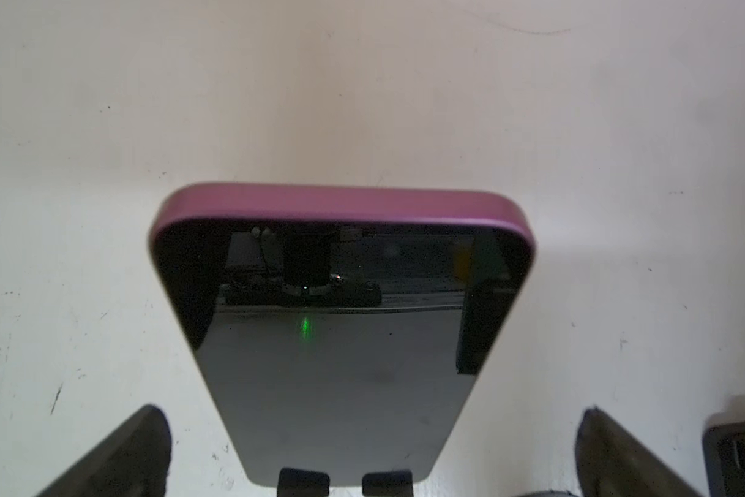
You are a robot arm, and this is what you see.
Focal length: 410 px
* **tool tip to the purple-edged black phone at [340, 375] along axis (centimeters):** 1.3
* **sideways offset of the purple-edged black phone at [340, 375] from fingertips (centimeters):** 0.8 to the left
